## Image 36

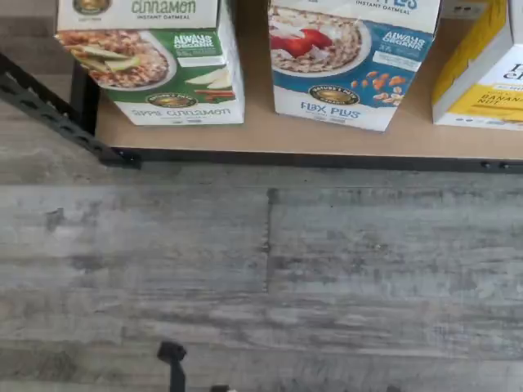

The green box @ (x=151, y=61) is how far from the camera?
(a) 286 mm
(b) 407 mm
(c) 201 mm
(b) 407 mm
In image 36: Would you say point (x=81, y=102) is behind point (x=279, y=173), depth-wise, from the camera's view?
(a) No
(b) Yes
(a) No
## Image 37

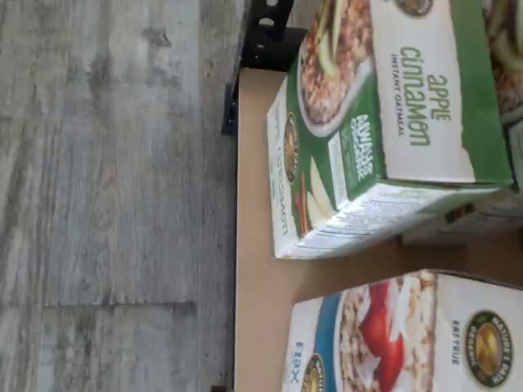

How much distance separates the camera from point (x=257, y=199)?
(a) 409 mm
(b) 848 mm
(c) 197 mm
(a) 409 mm
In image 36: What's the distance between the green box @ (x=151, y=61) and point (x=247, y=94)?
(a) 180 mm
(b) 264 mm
(a) 180 mm
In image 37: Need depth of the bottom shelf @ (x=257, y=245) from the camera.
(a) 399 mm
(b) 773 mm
(a) 399 mm
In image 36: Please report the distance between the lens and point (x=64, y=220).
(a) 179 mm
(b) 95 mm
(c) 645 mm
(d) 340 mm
(c) 645 mm
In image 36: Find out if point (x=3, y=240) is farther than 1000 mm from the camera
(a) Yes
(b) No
(b) No
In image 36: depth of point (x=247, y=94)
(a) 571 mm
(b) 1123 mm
(a) 571 mm
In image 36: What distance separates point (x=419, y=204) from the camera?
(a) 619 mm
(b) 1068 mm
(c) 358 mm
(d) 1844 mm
(a) 619 mm
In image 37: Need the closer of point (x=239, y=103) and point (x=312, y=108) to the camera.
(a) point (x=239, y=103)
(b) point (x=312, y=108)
(b) point (x=312, y=108)
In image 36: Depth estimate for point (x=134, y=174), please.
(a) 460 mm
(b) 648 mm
(b) 648 mm
